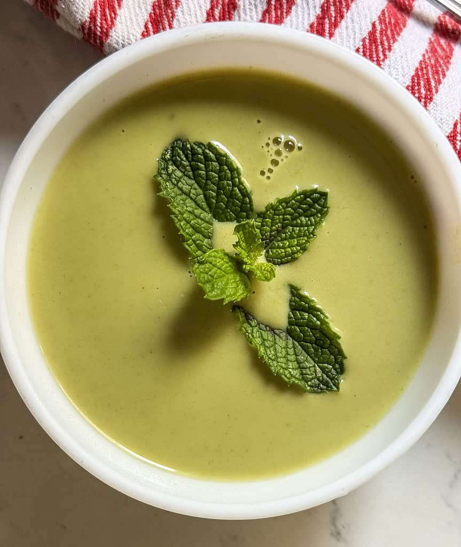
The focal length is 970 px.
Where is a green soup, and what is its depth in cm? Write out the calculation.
Pixel: (195, 340)
Edges: (42, 345), (428, 209)
Apparent size = sqrt((428 - 42)^2 + (345 - 209)^2) = 409 px
True size: about 9.8 cm
Depth = focal length * true size / apparent size = 970 * 9.8 / 409 = 23.2 cm
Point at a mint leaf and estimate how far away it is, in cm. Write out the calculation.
Pixel: (202, 190)
Edges: (187, 140), (211, 247)
Apparent size = sqrt((211 - 187)^2 + (247 - 140)^2) = 110 px
True size: about 2.6 cm
Depth = focal length * true size / apparent size = 970 * 2.6 / 110 = 22.9 cm
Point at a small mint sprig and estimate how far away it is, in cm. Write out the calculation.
Pixel: (257, 235)
Edges: (179, 139), (334, 390)
Apparent size = sqrt((334 - 179)^2 + (390 - 139)^2) = 295 px
True size: about 7.0 cm
Depth = focal length * true size / apparent size = 970 * 7.0 / 295 = 23.0 cm
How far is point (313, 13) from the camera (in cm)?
24.3
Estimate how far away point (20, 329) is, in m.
0.231
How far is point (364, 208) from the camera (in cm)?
23.1
